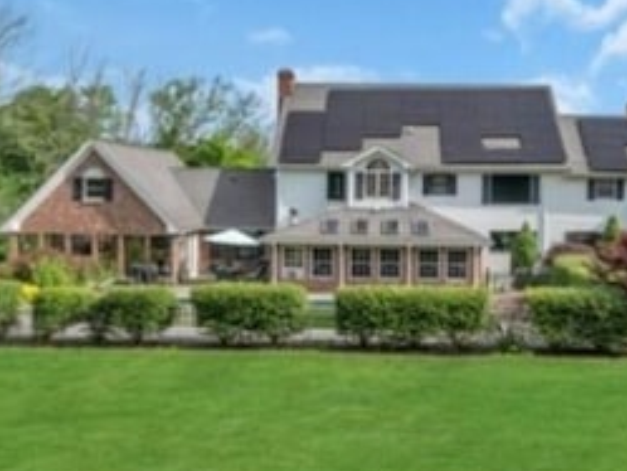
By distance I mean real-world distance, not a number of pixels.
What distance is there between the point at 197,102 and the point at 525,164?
1248 inches

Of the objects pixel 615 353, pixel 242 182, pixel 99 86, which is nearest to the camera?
pixel 615 353

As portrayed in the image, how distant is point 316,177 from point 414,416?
24.1 m

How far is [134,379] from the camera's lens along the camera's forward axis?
17.3m

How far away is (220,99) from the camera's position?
64.7 metres

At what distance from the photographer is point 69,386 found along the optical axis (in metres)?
16.7

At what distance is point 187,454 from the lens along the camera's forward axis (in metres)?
12.5

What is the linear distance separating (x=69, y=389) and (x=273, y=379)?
341cm

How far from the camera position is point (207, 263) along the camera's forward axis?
38.8 meters

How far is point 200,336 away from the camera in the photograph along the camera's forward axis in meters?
21.2

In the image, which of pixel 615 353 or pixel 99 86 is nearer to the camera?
pixel 615 353

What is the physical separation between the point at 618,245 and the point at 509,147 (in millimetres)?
19354

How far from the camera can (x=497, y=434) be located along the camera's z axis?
43.5ft

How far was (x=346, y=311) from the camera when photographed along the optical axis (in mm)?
19943

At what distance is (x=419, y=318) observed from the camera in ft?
64.9

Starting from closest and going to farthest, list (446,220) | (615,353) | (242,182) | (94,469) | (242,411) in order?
(94,469)
(242,411)
(615,353)
(446,220)
(242,182)

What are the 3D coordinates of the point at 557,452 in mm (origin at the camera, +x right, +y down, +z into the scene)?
(3131, 2757, 12258)

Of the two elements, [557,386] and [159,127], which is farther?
[159,127]

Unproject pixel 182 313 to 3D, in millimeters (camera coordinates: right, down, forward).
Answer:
(-2946, 1752, 22285)

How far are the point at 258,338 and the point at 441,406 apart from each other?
6.35 m

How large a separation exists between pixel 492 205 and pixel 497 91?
18.7 ft

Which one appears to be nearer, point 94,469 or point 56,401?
point 94,469

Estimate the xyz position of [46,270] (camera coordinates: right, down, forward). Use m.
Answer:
(-8.41, 1.08, 31.28)
